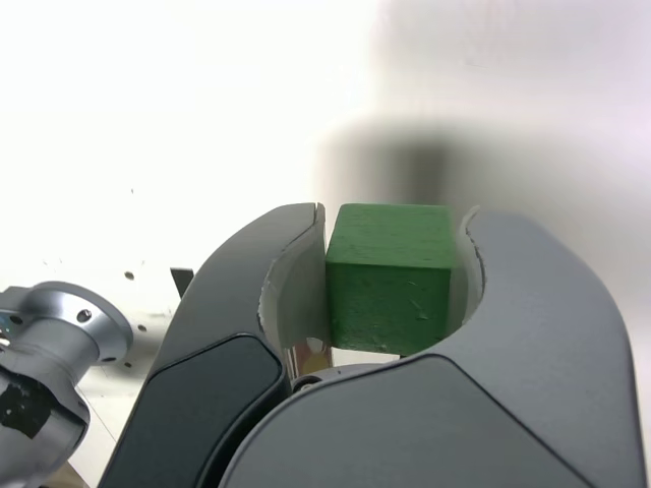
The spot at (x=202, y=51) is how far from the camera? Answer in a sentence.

The z-distance from the camera to the spot at (x=202, y=51) is 22.2 centimeters.

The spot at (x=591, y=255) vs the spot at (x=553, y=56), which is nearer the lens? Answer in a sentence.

Between the spot at (x=553, y=56) and the spot at (x=591, y=255), the nearer to the camera turns out to be the spot at (x=553, y=56).

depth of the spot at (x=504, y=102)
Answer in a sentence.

The camera is separated from the spot at (x=504, y=102) by 21.5 centimeters.

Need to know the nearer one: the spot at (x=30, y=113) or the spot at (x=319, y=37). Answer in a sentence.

From the camera's viewpoint, the closer of the spot at (x=30, y=113) and the spot at (x=319, y=37) is the spot at (x=319, y=37).

